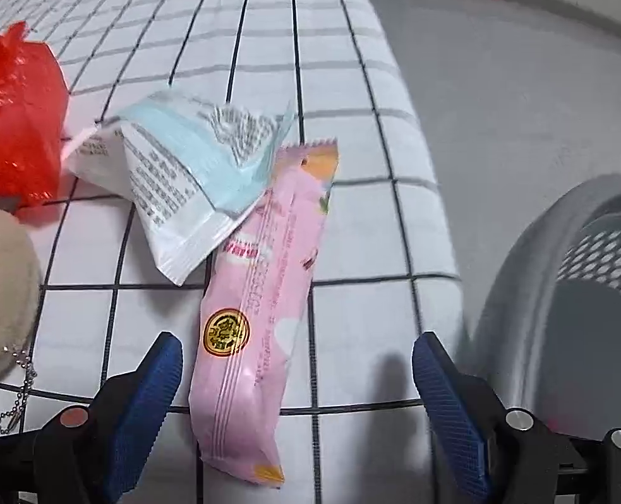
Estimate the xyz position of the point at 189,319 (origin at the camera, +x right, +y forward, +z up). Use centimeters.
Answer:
(-4.4, 13.6, -2.5)

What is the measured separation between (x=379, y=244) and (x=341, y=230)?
1.6cm

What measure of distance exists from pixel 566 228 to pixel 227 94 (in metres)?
0.18

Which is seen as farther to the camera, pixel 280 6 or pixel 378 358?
pixel 280 6

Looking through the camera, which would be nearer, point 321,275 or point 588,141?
point 321,275

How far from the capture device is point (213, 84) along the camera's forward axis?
203mm

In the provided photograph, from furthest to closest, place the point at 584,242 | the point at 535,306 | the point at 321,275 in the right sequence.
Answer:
the point at 584,242, the point at 321,275, the point at 535,306

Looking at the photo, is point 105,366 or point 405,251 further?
point 405,251

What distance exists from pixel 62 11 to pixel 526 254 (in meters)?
0.45

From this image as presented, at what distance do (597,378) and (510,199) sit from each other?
1.861 ft

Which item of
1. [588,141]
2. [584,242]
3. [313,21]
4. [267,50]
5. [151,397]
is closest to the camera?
[151,397]

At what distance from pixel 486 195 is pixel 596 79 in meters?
0.90

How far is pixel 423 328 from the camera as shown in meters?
0.13

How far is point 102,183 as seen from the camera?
14.6cm

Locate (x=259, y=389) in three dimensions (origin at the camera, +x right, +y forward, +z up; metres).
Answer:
(-0.014, 0.103, -0.038)

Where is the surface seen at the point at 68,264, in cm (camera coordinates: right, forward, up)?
(-10.5, 14.5, -0.6)

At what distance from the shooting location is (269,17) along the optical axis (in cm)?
24.7

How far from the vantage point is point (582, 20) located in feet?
4.22

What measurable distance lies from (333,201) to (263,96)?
7.9 centimetres

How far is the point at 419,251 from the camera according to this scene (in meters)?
0.15

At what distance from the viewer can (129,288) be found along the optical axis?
141 millimetres

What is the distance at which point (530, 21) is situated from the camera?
1.21 meters

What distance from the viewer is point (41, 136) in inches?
4.88
